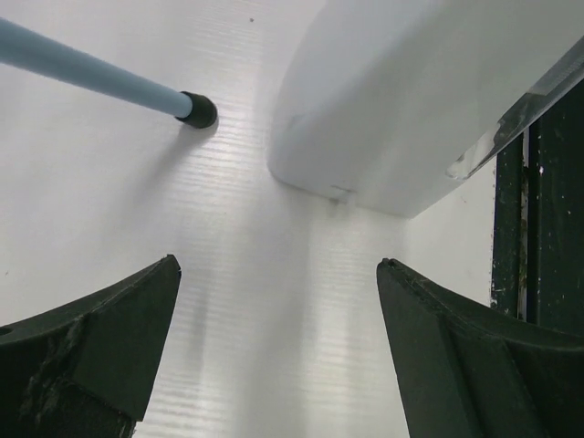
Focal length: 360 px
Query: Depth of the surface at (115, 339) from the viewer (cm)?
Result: Its depth is about 9.6 cm.
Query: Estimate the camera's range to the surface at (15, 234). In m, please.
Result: Looks like 0.204 m.
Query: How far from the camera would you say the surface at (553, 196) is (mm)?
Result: That's 264 mm.
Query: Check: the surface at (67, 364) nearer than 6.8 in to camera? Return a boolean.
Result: true
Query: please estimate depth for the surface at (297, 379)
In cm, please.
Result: Depth: 21.5 cm.
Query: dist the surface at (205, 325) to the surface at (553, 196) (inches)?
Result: Best guess: 10.4 in.
